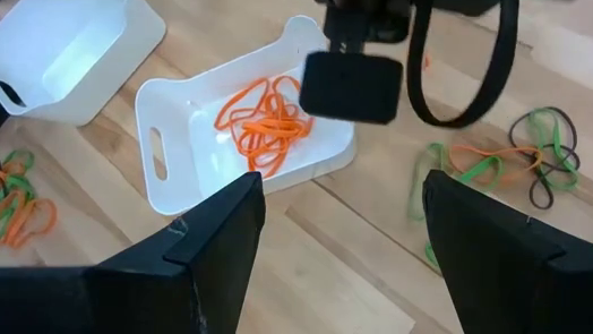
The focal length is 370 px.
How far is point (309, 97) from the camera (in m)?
0.228
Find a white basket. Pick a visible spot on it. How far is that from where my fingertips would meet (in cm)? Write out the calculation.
Where the fingertips would meet: pixel (351, 192), depth ~ 10.9 cm
White basket: pixel (79, 33), depth ~ 51.3 cm
Forward = object depth - fingertip depth = 51.3 - 10.9 = 40.4 cm
Right of the fingertips ~ -34.1 cm
Down from the fingertips ~ -15.3 cm
Total distance = sqrt(forward**2 + right**2 + down**2) = sqrt(40.4**2 + (-34.1)**2 + (-15.3)**2) = 55.0 cm
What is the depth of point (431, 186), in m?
0.100
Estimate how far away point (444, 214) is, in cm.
9.2
